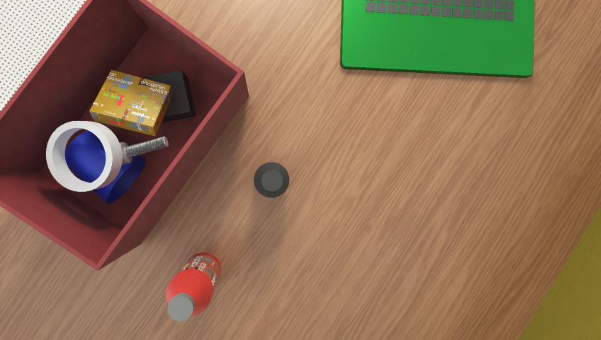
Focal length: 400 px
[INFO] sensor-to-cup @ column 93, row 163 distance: 22.1 inches
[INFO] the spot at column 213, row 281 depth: 22.2 inches
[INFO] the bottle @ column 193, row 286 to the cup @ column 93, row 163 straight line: 9.0 inches
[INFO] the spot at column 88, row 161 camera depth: 22.1 inches
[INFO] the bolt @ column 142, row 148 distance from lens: 21.8 inches
